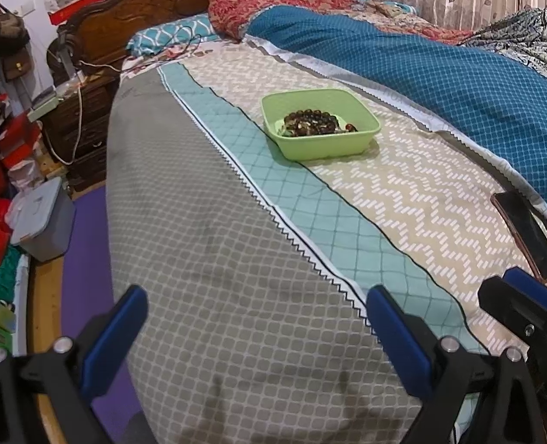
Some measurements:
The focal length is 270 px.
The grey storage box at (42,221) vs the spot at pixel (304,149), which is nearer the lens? the spot at pixel (304,149)
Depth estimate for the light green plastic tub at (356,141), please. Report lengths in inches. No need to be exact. 14 inches
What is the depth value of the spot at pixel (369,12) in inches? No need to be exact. 33 inches
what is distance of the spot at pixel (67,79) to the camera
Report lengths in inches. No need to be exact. 40 inches
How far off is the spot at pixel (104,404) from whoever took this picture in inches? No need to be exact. 22 inches
